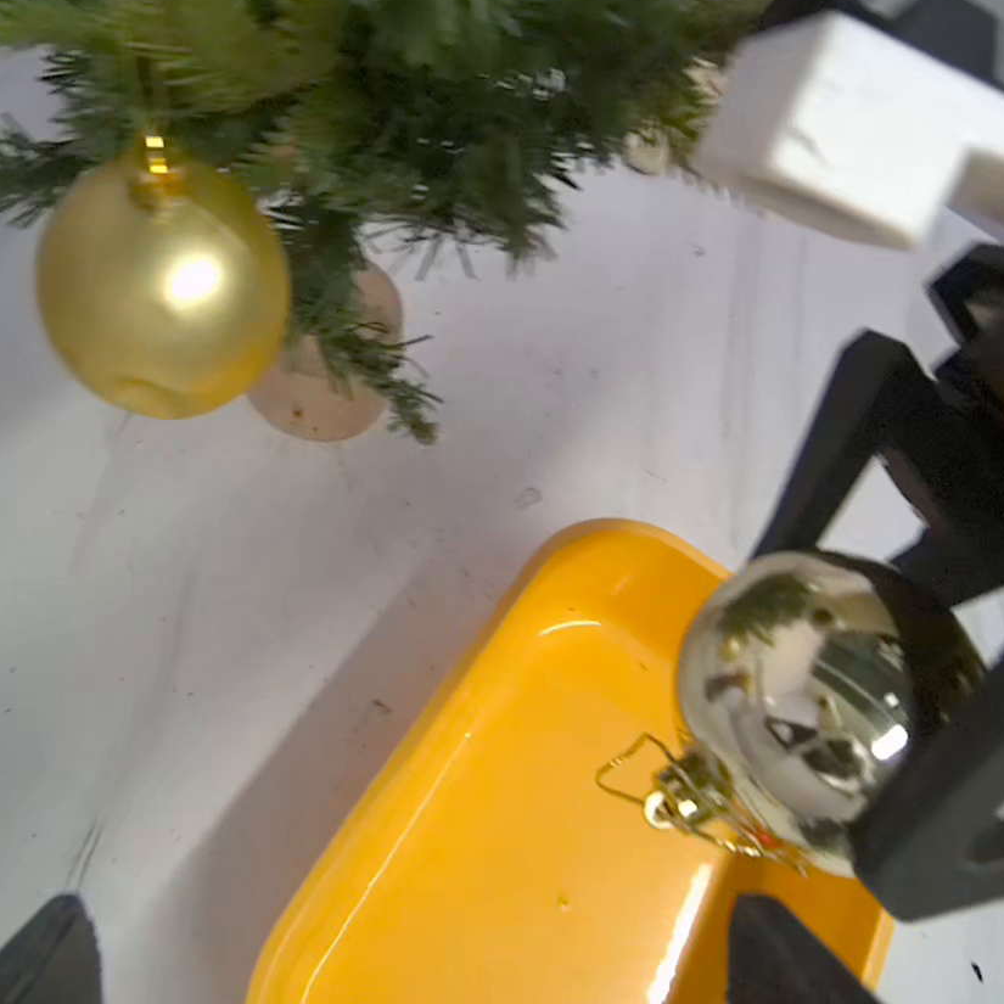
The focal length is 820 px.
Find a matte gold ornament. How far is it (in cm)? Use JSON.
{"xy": [166, 271], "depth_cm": 17.4}
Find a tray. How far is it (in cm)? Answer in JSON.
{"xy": [505, 931], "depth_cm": 31.1}
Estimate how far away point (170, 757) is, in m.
0.325
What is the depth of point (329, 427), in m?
0.402
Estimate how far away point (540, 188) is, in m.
0.190
